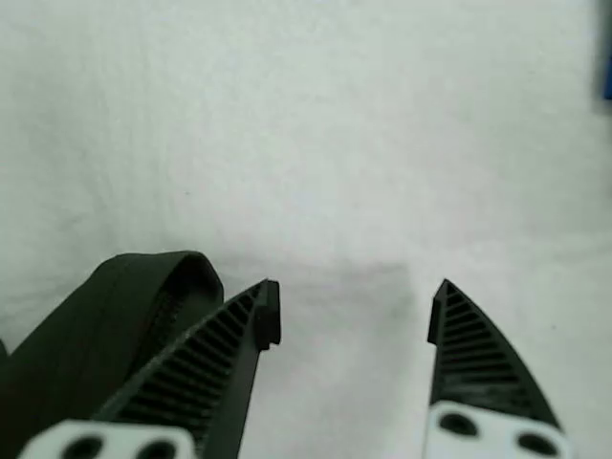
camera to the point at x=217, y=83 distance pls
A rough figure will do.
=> ~15 cm
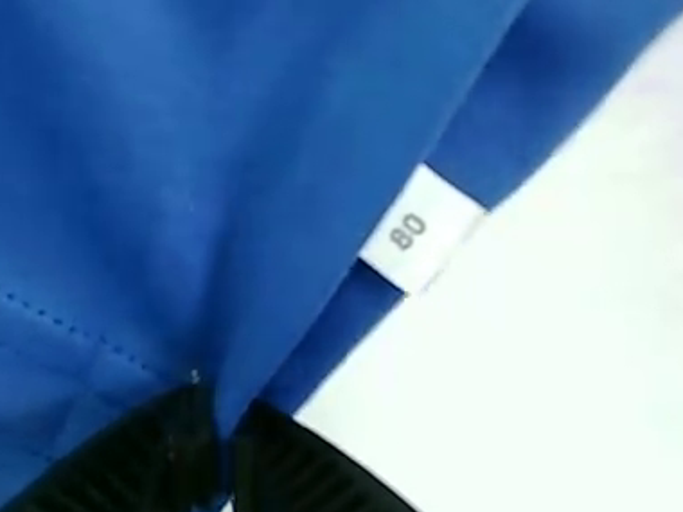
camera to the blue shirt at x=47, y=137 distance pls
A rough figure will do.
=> ~11 cm
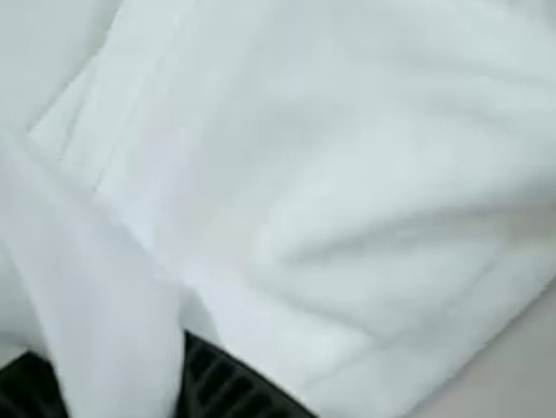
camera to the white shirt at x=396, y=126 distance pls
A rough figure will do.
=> ~21 cm
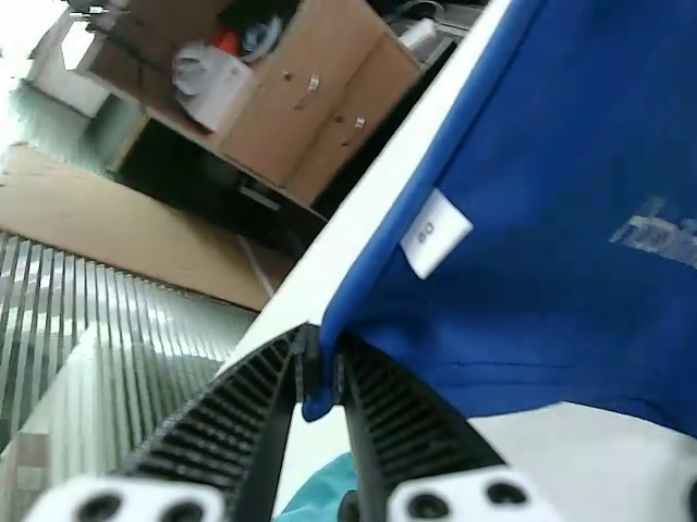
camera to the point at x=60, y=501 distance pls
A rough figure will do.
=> ~7 cm
